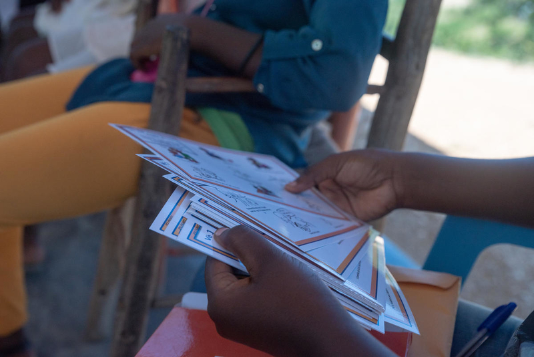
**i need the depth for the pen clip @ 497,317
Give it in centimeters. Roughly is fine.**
Its depth is about 45 centimeters.

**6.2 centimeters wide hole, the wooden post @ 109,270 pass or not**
Yep.

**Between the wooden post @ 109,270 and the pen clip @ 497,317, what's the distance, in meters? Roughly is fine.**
Best guess: 0.60 meters.

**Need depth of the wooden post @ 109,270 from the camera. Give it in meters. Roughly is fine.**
Estimated at 0.89 meters.

